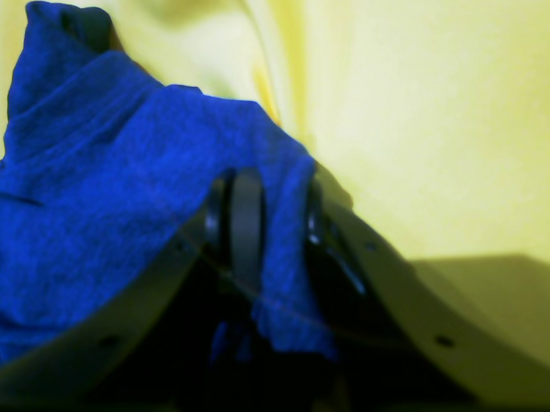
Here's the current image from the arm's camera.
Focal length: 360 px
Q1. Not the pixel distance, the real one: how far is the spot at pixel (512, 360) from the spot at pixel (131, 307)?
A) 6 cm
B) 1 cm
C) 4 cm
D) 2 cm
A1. A

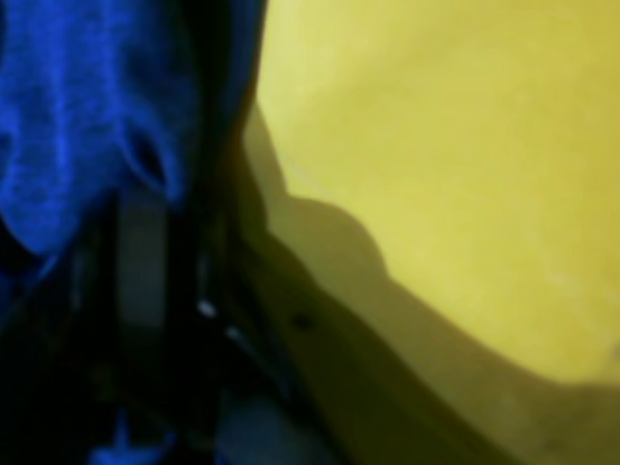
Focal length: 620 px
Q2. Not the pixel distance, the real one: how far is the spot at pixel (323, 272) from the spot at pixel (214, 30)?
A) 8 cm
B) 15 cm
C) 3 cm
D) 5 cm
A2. D

